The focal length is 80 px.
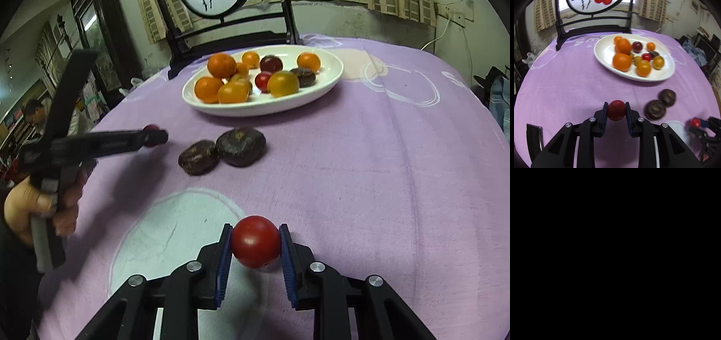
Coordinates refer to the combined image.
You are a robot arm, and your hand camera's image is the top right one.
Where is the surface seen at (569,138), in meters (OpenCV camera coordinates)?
(-0.042, 0.048, 0.050)

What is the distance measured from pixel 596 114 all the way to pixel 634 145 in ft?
0.290

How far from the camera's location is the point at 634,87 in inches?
6.83

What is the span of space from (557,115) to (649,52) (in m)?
0.305

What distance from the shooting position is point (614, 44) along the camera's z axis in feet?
0.869

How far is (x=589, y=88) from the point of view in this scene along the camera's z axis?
0.164 meters

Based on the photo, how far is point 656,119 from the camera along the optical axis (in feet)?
0.390

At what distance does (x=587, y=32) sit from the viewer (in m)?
0.303

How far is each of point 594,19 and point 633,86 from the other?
335mm

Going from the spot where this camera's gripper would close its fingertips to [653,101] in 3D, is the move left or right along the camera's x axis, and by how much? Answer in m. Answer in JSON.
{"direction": "right", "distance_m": 0.072}

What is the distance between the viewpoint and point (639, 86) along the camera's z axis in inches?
6.94

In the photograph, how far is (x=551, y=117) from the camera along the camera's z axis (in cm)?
11.5

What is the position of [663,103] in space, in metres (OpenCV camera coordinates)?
(0.091, 0.037, 0.133)

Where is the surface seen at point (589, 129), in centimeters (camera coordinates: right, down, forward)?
(-2.4, 4.1, 6.3)

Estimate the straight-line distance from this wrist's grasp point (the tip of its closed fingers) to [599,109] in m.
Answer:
0.034

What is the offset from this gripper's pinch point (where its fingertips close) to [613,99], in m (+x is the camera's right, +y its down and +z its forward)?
(-0.005, -0.006, 0.023)

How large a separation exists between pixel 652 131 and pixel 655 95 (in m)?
0.121

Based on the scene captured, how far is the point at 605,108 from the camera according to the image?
103mm

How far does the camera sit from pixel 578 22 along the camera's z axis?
0.246 m

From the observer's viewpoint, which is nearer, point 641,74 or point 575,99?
point 575,99

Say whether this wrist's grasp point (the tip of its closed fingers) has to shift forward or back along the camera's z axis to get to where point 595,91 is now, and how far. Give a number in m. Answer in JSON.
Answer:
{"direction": "forward", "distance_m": 0.030}

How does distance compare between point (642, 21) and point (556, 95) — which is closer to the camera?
point (556, 95)

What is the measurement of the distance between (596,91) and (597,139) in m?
0.093

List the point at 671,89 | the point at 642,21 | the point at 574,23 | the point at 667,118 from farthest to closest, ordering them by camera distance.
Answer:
1. the point at 642,21
2. the point at 574,23
3. the point at 671,89
4. the point at 667,118

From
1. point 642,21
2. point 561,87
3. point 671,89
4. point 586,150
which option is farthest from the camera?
point 642,21

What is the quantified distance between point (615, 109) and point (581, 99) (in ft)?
0.277

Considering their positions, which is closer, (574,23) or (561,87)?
(561,87)
